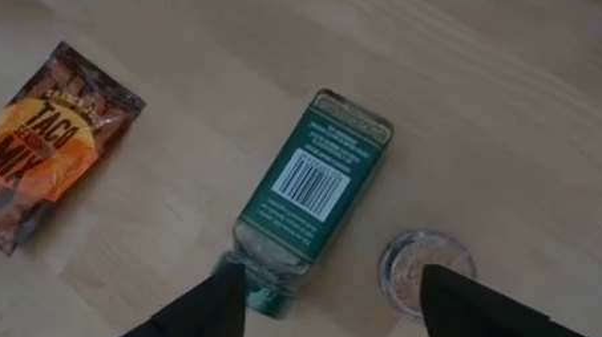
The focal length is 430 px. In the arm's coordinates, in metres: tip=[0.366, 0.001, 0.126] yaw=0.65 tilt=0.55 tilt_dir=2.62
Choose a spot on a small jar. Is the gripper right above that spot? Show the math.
Small jar: at (407, 262)
Where the gripper would land: (368, 276)
Offset right in the image ≈ 0.020 m
Offset up in the image ≈ 0.007 m
Image right, in the arm's axes = (cos(yaw), sin(yaw)) = (cos(0.65), sin(0.65)) = (0.796, 0.605)
Image up, in the arm's axes = (-sin(yaw), cos(yaw)) = (-0.605, 0.796)
Move = offset right × image right + offset up × image up = 0.020 × (0.796, 0.605) + 0.007 × (-0.605, 0.796) = (0.012, 0.018) m
Target = tip + move = (0.366, 0.001) + (0.012, 0.018) = (0.378, 0.019) m
Distance to move = √(0.012² + 0.018²) = 0.022 m
Lined up (within 0.02 m)? 0.022 ≥ 0.02, so no
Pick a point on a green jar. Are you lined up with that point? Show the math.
Green jar: at (310, 199)
Where the gripper would land: (368, 276)
Offset right in the image ≈ -0.021 m
Offset up in the image ≈ 0.035 m
Image right, in the arm's axes = (cos(yaw), sin(yaw)) = (cos(0.65), sin(0.65)) = (0.796, 0.605)
Image up, in the arm's axes = (-sin(yaw), cos(yaw)) = (-0.605, 0.796)
Move = offset right × image right + offset up × image up = -0.021 × (0.796, 0.605) + 0.035 × (-0.605, 0.796) = (-0.038, 0.015) m
Target = tip + move = (0.366, 0.001) + (-0.038, 0.015) = (0.328, 0.016) m
Distance to move = √((-0.038)² + 0.015²) = 0.041 m
Lined up (within 0.02 m)? 0.041 ≥ 0.02, so no
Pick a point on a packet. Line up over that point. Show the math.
Packet: at (33, 142)
Where the gripper would land: (368, 276)
Offset right in the image ≈ -0.199 m
Offset up in the image ≈ 0.081 m
Image right, in the arm's axes = (cos(yaw), sin(yaw)) = (cos(0.65), sin(0.65)) = (0.796, 0.605)
Image up, in the arm's axes = (-sin(yaw), cos(yaw)) = (-0.605, 0.796)
Move = offset right × image right + offset up × image up = -0.199 × (0.796, 0.605) + 0.081 × (-0.605, 0.796) = (-0.207, -0.056) m
Target = tip + move = (0.366, 0.001) + (-0.207, -0.056) = (0.159, -0.055) m
Distance to move = √((-0.207)² + (-0.056)²) = 0.214 m
Lined up before moving (within 0.02 m)? 0.214 ≥ 0.02, so no
